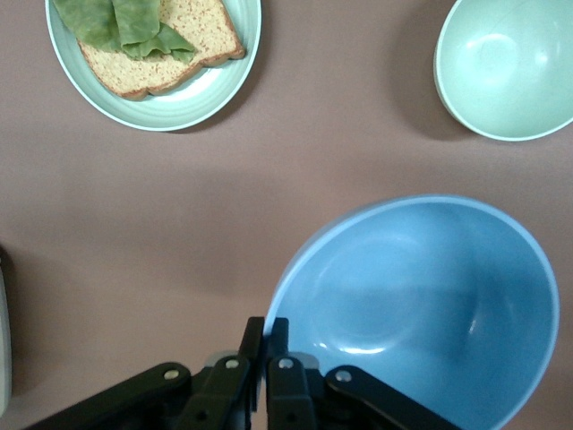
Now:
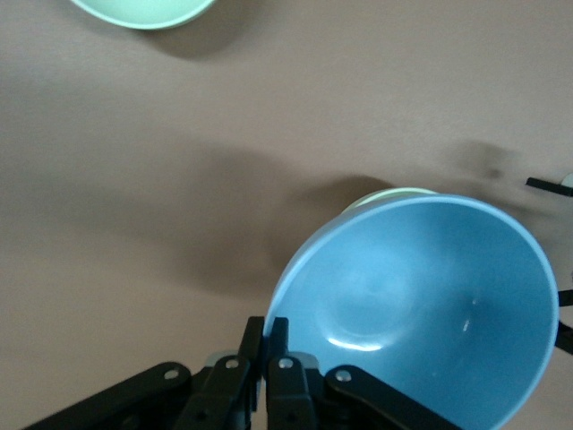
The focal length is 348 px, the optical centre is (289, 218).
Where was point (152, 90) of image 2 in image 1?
[483, 174]
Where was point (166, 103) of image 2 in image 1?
[494, 182]
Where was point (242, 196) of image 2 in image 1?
[561, 249]
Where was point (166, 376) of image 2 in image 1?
on the gripper
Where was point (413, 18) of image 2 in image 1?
out of view
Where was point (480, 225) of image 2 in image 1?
moved
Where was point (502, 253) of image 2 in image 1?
moved
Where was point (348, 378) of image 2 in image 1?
on the gripper
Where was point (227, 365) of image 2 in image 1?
on the gripper
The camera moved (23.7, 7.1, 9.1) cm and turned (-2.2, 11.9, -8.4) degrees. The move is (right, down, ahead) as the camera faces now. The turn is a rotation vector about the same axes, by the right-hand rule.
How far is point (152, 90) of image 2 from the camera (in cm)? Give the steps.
In image 1: (483, 174)
Lens distortion: small
Without the rotation = (483, 174) rotated by (2.2, -11.9, 8.4) degrees = (402, 186)
Disparity in x = 402 - 152 = 250 px
Pixels from centre = 402 - 289 = 113 px
Depth = (focal length × move right - pixels from centre × move ahead) / disparity = (348 × 23.7 - 113 × 9.1) / 250 = (8247.6 - 1028.3) / 250 = 7219.3 / 250 = 28.9 cm
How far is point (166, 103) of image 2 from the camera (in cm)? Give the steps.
In image 1: (494, 182)
Lens distortion: small
Without the rotation = (494, 182) rotated by (2.2, -11.9, 8.4) degrees = (410, 195)
Disparity in x = 410 - 166 = 244 px
Pixels from centre = 410 - 289 = 121 px
Depth = (focal length × move right - pixels from centre × move ahead) / disparity = (348 × 23.7 - 121 × 9.1) / 244 = (8247.6 - 1101.1) / 244 = 7146.5 / 244 = 29.3 cm
